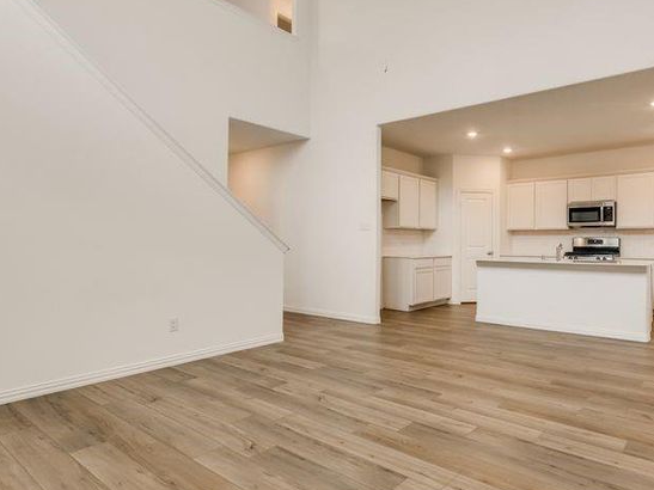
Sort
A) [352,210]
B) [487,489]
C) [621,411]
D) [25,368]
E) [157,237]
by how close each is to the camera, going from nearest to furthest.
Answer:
[487,489], [621,411], [25,368], [157,237], [352,210]

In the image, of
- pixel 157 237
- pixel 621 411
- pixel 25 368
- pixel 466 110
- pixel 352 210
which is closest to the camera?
pixel 621 411

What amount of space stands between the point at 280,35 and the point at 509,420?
5719mm

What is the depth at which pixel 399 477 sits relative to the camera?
184cm

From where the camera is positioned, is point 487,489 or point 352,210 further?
point 352,210

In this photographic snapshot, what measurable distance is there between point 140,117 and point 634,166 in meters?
6.92

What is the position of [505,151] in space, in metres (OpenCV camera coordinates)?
(3.14, -1.64, 6.98)

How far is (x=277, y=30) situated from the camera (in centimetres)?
611

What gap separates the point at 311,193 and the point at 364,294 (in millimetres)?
1768

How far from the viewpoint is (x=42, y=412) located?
2.91 metres

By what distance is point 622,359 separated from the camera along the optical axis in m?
3.44

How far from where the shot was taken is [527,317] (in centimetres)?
500

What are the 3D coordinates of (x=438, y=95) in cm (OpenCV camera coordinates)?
(137, -181, 497)

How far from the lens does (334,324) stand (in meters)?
5.60

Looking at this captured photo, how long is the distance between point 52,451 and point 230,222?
7.48 feet

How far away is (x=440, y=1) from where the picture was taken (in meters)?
4.95

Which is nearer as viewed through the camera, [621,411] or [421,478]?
[421,478]

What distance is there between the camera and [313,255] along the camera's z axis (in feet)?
21.0

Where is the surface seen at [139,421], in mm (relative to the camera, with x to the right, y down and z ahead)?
(-1055, 1031, 2679)

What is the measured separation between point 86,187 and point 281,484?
8.78 feet

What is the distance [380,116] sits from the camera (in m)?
5.57

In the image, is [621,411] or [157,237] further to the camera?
[157,237]

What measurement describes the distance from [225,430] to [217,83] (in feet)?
14.0
